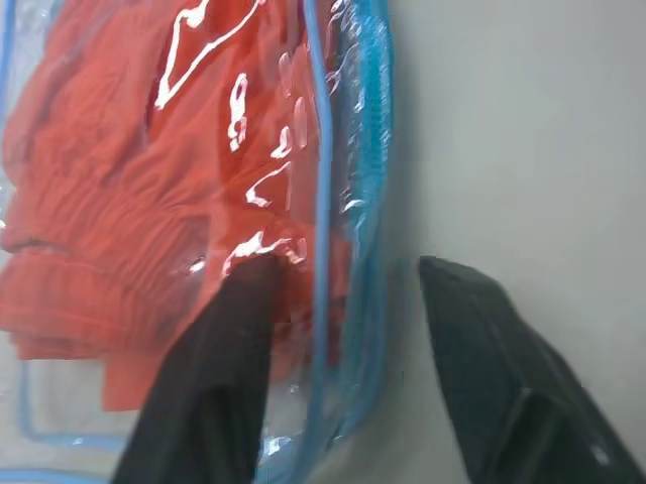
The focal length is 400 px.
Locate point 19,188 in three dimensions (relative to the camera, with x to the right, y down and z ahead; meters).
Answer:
(-0.113, -0.021, 0.146)

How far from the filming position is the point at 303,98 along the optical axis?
0.356 feet

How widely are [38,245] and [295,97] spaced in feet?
0.342

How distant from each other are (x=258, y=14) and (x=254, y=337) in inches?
3.86

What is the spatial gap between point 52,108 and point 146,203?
6.4cm

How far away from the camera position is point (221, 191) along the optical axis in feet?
0.370

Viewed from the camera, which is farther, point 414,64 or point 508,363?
point 414,64

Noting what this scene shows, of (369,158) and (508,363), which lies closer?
(508,363)

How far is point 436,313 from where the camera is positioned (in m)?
0.085

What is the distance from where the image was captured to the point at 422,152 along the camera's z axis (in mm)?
118

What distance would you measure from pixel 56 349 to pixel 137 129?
0.083 m

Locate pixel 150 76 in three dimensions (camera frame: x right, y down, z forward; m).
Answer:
(-0.057, -0.056, 0.130)

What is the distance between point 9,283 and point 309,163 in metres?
0.116

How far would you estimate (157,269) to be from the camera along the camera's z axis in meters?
0.118

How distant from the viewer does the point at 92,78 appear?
141mm

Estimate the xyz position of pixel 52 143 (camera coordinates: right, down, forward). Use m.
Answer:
(-0.097, -0.036, 0.141)

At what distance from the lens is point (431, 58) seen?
12.2cm

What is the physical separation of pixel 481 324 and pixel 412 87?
83mm

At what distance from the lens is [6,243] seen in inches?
5.60

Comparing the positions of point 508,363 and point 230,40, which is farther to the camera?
point 230,40

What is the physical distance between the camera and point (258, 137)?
0.112 meters
